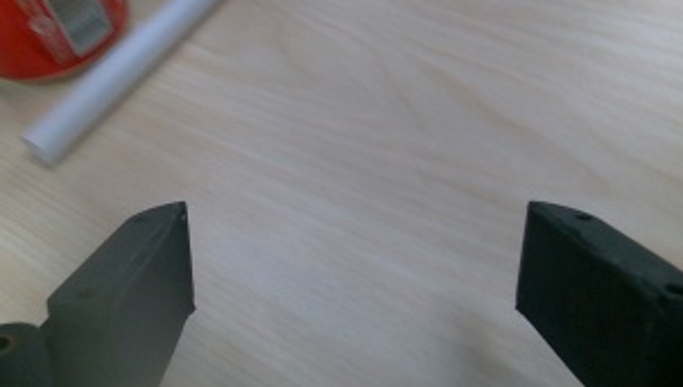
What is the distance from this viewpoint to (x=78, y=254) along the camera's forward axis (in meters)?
0.133

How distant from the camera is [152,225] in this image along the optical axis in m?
0.083

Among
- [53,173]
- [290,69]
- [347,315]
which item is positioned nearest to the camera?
[347,315]

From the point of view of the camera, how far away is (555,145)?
153 millimetres

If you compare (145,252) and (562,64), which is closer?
(145,252)

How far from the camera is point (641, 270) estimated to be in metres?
0.072

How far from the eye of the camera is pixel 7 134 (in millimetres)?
154

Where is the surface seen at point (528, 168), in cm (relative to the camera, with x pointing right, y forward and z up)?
(5.5, 14.9, 0.7)

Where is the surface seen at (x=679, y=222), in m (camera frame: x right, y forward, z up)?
(0.094, 0.141, -0.008)

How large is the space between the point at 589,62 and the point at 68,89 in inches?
6.94

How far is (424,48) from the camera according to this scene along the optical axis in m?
0.173

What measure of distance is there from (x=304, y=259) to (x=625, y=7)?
0.488 ft

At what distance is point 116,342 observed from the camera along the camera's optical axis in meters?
0.063

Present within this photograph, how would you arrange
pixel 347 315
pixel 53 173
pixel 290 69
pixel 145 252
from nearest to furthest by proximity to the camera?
pixel 145 252
pixel 347 315
pixel 53 173
pixel 290 69

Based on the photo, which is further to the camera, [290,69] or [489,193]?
[290,69]

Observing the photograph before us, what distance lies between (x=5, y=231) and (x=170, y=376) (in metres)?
0.067

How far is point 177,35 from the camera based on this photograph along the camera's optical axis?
17.3 centimetres

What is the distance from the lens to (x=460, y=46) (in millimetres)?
173

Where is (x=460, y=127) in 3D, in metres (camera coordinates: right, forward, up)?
(0.037, 0.156, 0.020)

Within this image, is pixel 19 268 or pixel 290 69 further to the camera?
pixel 290 69

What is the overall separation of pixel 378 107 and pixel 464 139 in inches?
1.13

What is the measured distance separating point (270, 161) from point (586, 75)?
108mm
